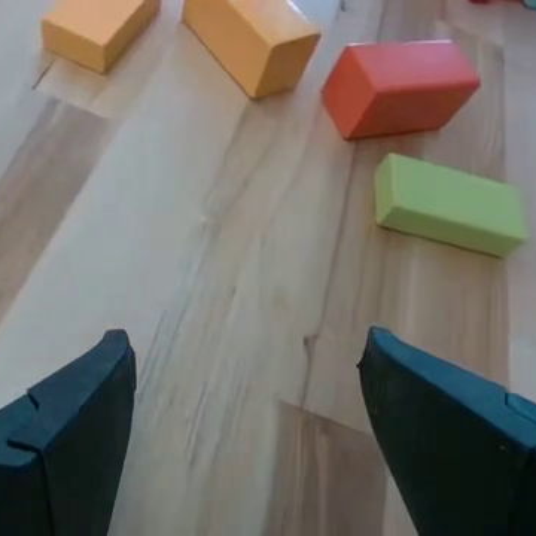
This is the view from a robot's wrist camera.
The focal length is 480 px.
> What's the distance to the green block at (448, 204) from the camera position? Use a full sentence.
Measured from the camera, the green block at (448, 204) is 19.5 cm away.
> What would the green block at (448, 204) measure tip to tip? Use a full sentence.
The length of the green block at (448, 204) is about 6.3 cm.
